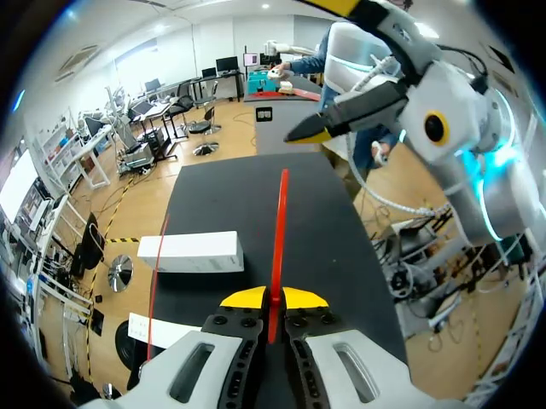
Pixel x=310, y=240 is at a depth of 1.7 ft.
Of the two, pixel x=146, y=113 and pixel x=212, y=99, the farther is pixel x=212, y=99.
The estimated distance from pixel x=216, y=125 to pixel x=310, y=240 is 9.9 ft.
Relative to the camera, pixel x=216, y=125 sits at a depth of 9.2 ft.
Compared with pixel x=345, y=200, pixel x=294, y=109 is farther from the lens by 2.9 ft.
